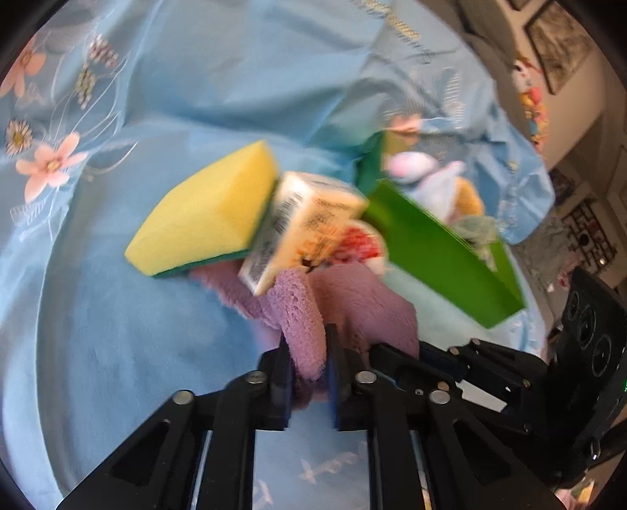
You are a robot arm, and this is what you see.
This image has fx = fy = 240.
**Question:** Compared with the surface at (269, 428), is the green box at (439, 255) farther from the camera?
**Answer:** Yes.

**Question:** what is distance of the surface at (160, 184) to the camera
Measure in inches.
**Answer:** 7 inches.

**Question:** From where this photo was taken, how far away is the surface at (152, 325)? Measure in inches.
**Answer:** 5 inches.

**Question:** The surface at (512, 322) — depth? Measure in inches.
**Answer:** 15 inches.

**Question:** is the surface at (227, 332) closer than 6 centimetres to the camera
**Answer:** No.

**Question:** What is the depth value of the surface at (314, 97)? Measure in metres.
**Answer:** 0.24 metres.

